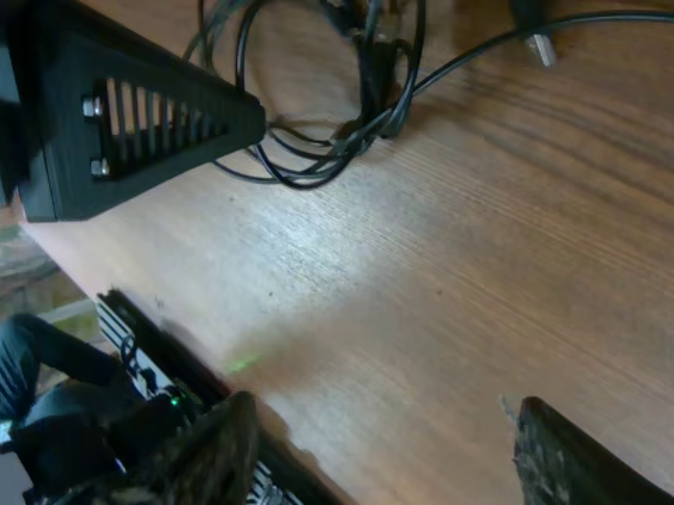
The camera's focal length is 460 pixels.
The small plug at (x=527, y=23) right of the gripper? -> yes
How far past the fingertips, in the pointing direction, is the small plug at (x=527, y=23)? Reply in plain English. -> The axial distance from the jaws to the small plug at (x=527, y=23) is 140 mm.
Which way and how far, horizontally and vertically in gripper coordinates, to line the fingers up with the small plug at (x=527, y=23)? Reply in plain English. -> Aligning the claw with the small plug at (x=527, y=23) in the end effector's frame takes 56 mm to the right and 79 mm up.
